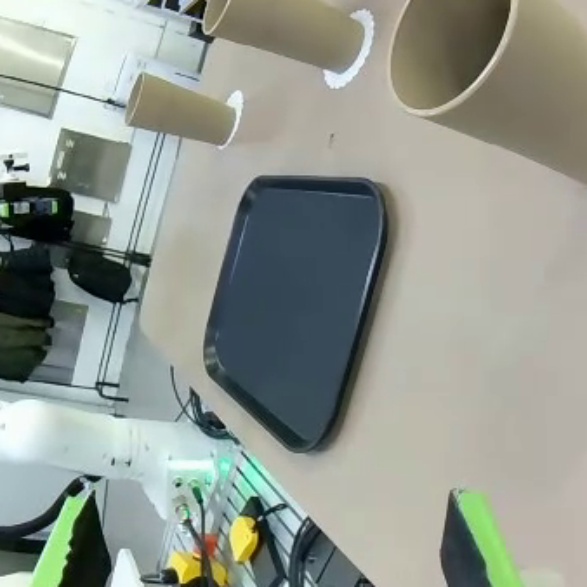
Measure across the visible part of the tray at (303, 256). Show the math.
Physical size ~ 26.4 cm
Edges: (262, 424), (323, 178)
Size in pixels = sqrt((323 - 262)**2 + (424 - 178)**2) = 253 px
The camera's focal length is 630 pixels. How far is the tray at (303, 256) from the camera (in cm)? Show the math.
Depth = focal length * physical size / size in pixels = 630 * 26.4 / 253 = 65.7 cm
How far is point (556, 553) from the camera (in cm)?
32.2
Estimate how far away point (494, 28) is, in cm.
28.5
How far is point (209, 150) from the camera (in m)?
1.022
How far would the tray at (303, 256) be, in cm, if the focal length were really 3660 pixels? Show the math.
Depth = focal length * physical size / size in pixels = 3660 * 26.4 / 253 = 381.9 cm
